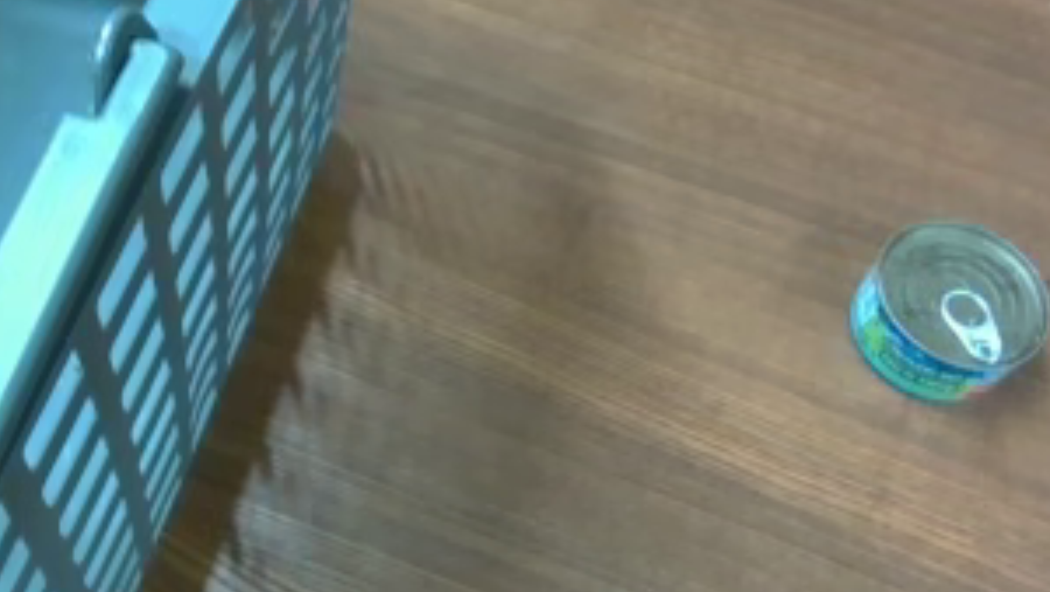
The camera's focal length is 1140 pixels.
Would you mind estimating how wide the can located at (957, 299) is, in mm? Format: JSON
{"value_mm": 71}
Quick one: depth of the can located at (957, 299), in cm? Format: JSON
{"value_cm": 48.3}
